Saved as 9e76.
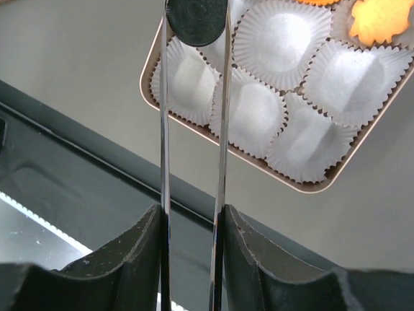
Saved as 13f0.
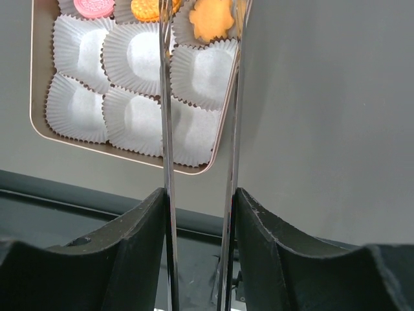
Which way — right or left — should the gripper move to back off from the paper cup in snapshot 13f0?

Right

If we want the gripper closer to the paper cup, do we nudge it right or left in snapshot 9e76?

Right

